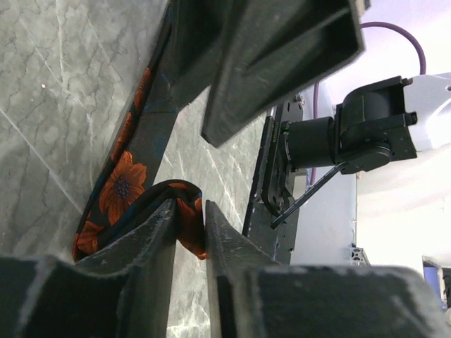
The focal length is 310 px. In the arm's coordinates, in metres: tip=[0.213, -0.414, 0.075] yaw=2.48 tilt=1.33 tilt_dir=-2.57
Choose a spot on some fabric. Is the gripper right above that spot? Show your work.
Fabric: pixel (126, 198)
Spot straight below the gripper: (129, 212)
Offset right in the picture: about -0.002 m
Offset up in the picture: about 0.009 m
Picture right, in the arm's axes = (cos(yaw), sin(yaw)) = (cos(2.48), sin(2.48)) = (-0.789, 0.614)
Picture up, in the arm's axes = (-sin(yaw), cos(yaw)) = (-0.614, -0.789)
Move = offset right * picture right + offset up * picture up = -0.002 * (-0.789, 0.614) + 0.009 * (-0.614, -0.789) = (-0.004, -0.008) m
Target = tip + move = (0.213, -0.414) + (-0.004, -0.008) = (0.209, -0.422) m
Length of the move = sqrt((-0.004)^2 + (-0.008)^2) = 0.009 m
Lined up (within 0.02 m)? 0.009 < 0.02, so yes
